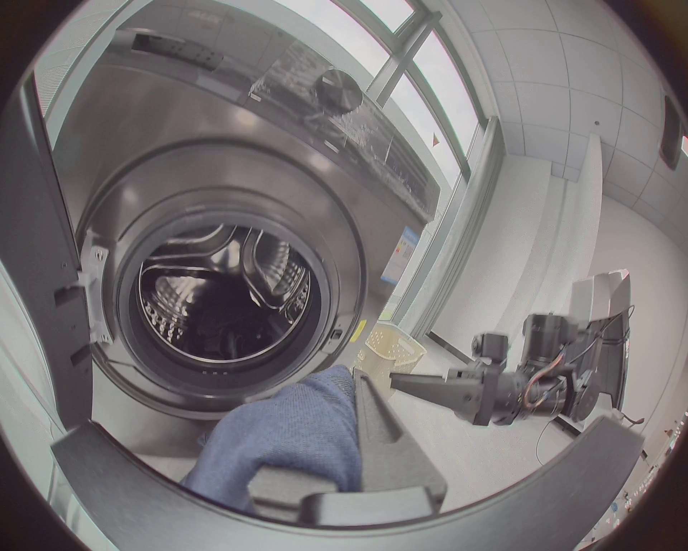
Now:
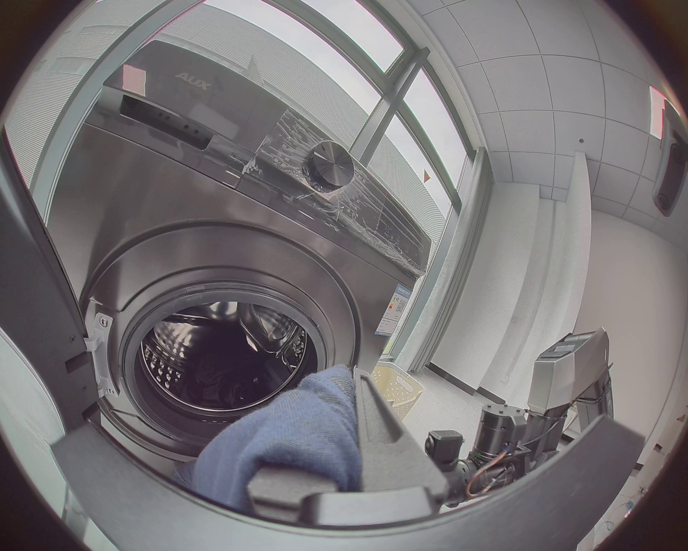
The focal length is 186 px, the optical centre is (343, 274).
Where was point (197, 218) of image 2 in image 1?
[202, 135]
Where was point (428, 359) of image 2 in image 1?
[429, 328]
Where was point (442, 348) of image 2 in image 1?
[443, 318]
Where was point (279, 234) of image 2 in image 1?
[285, 154]
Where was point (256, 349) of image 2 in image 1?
[259, 304]
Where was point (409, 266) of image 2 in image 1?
[418, 208]
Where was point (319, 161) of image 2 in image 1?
[327, 86]
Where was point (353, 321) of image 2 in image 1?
[360, 260]
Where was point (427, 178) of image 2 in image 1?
[435, 142]
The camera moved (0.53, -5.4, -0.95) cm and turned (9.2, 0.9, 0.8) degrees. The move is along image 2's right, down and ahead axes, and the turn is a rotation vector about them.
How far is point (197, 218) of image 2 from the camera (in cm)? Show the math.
Match in image 1: (202, 135)
Lens distortion: too large to triangulate
Depth ≈ 15.1 cm
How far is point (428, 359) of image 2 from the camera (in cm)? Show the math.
Match in image 1: (429, 328)
Lens distortion: too large to triangulate
Depth ≈ 204.8 cm
